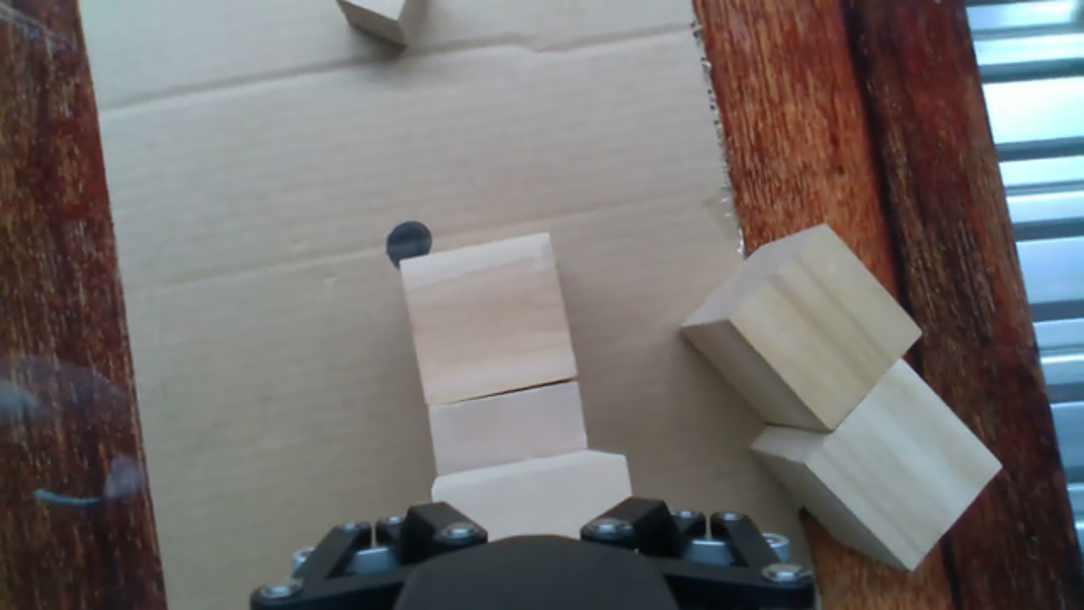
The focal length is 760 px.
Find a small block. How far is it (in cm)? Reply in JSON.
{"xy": [890, 475], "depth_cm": 30.3}
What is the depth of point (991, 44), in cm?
38.3
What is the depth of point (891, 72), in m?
0.38
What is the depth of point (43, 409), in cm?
35.6
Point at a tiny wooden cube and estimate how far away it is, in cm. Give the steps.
Location: (803, 331)
Opposite edges: (742, 392), (864, 270)
Span in pixels = √((864 - 742)² + (392 - 270)²) = 173 px
Actual span ≈ 7.5 cm
Depth = focal length · actual span / span in pixels = 760 · 7.5 / 173 = 32.9 cm
